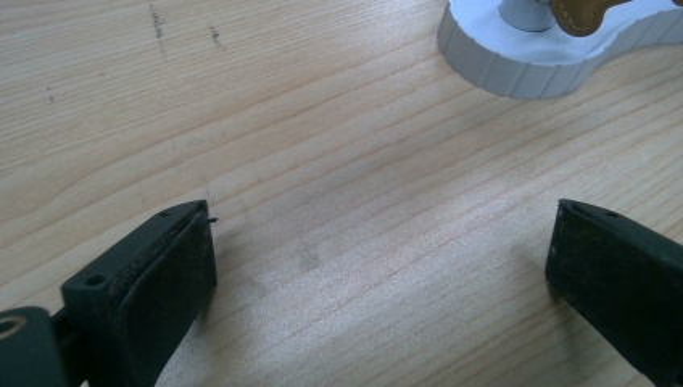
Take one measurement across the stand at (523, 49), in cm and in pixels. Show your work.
Physical size ≈ 7.6 cm
Endpoints: (440, 49), (638, 49)
Size in pixels = 638 - 440 = 198 px
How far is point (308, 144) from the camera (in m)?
0.114
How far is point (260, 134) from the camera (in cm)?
11.5
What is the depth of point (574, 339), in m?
0.087
